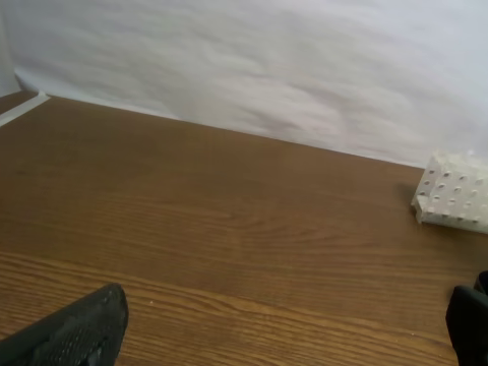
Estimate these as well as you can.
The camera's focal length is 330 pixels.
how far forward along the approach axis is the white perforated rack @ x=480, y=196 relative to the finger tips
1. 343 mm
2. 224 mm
1. 343 mm
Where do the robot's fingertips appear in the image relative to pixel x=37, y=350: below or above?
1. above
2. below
1. above
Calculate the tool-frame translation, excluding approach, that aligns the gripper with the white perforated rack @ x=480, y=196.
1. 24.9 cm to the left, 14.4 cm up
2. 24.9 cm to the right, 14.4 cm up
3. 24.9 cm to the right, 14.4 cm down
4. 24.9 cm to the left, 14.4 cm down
3. 24.9 cm to the right, 14.4 cm down
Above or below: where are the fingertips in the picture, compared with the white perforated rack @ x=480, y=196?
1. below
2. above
1. below
